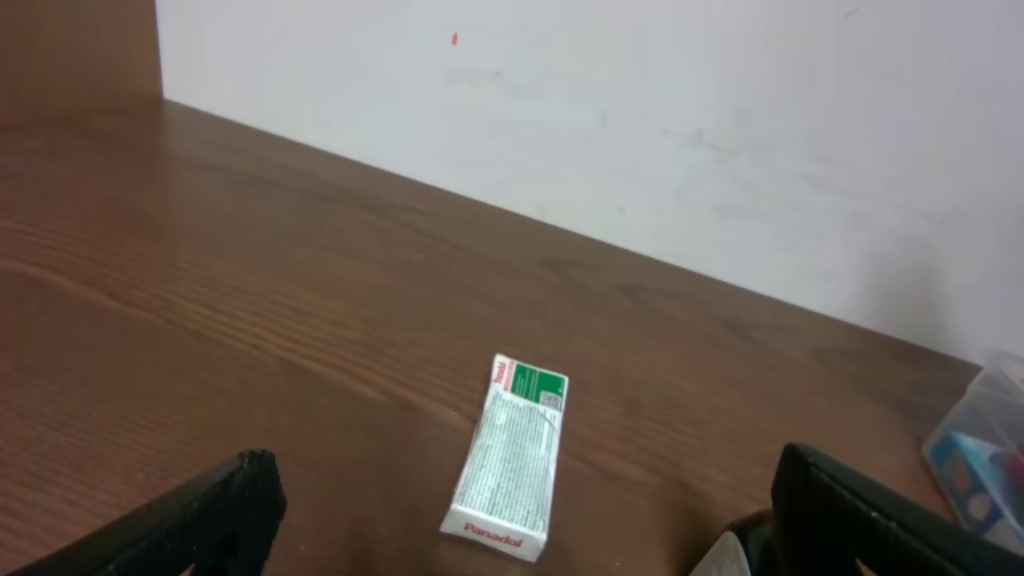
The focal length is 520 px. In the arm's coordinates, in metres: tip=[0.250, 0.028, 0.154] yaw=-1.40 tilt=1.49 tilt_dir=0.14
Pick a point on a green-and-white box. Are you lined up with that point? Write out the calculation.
Green-and-white box: pixel (500, 512)
Going straight down, the gripper lands: below the picture
Error right in the picture ≈ 0.032 m
Error up in the picture ≈ 0.094 m
Picture right, in the arm's axes = (cos(yaw), sin(yaw)) = (cos(-1.40), sin(-1.40)) = (0.170, -0.985)
Picture up, in the arm's axes = (-sin(yaw), cos(yaw)) = (0.985, 0.170)
Move = error right · picture right + error up · picture up = 0.032 · (0.170, -0.985) + 0.094 · (0.985, 0.170) = (0.098, -0.016) m
Target = tip + move = (0.250, 0.028) + (0.098, -0.016) = (0.348, 0.012) m
Distance to move = √(0.098² + (-0.016)²) = 0.099 m
Lined up (within 0.02 m)? 0.099 ≥ 0.02, so no
